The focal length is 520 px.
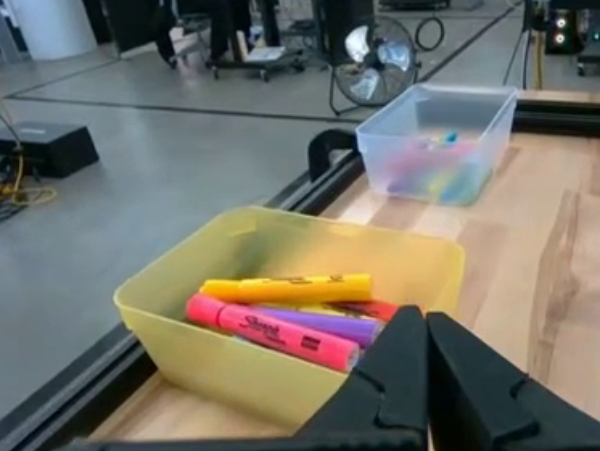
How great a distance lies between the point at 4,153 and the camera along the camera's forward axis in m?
3.25

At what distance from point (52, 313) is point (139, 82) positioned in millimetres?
3091

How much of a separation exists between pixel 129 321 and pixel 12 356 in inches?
67.85

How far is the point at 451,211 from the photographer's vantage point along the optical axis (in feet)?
1.56

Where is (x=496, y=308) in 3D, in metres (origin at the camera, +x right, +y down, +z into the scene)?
(0.139, 0.059, 0.351)

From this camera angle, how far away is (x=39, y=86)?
15.842ft

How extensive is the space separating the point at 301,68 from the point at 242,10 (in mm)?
621

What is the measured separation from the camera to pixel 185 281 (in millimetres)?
371

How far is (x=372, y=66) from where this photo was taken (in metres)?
3.17

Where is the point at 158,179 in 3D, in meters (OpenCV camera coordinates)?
(-0.720, -0.237, 2.877)

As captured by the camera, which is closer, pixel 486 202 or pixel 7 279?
pixel 486 202

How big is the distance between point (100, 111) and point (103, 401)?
4.06m

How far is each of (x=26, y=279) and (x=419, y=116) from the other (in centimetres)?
200.9

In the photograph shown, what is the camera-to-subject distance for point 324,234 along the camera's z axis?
14.78 inches

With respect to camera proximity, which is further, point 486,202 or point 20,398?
point 20,398

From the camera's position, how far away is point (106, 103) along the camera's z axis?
13.961 feet

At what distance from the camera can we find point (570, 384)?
0.28 meters

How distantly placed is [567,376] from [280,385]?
169 millimetres

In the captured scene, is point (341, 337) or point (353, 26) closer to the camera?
point (341, 337)

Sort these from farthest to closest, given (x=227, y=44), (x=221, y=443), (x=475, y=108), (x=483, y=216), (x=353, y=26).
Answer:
1. (x=227, y=44)
2. (x=353, y=26)
3. (x=475, y=108)
4. (x=483, y=216)
5. (x=221, y=443)

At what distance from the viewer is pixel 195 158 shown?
3.05 metres

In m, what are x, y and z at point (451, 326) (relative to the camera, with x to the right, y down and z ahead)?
(0.028, 0.018, 0.092)

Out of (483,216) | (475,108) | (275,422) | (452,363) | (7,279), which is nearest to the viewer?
(452,363)
